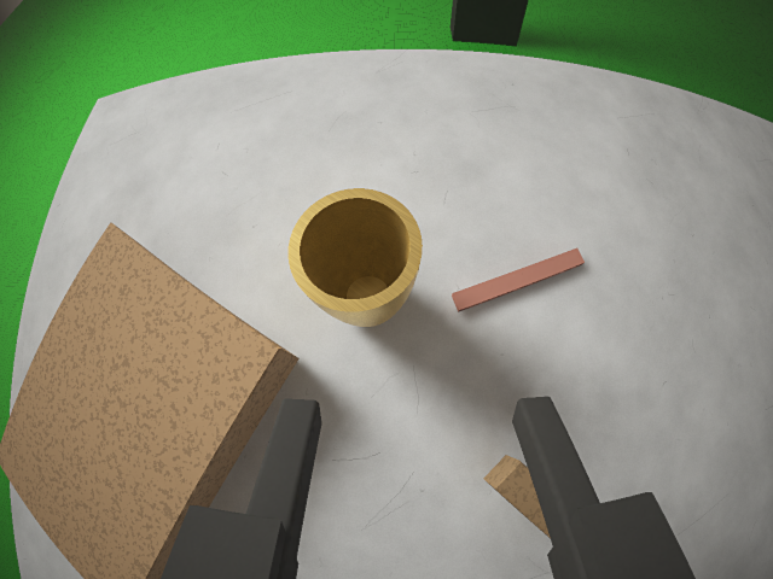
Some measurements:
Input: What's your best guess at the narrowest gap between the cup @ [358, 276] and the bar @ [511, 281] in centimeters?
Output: 2.9
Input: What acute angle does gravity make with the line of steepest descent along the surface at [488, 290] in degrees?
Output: 89
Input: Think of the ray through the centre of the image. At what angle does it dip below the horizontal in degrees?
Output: 72
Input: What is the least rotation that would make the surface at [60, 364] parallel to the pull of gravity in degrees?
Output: 90
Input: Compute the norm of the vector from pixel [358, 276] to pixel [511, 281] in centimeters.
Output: 8.9
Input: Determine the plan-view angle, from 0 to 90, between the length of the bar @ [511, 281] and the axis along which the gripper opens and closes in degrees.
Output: 20
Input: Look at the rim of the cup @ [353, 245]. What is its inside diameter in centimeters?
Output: 4.4
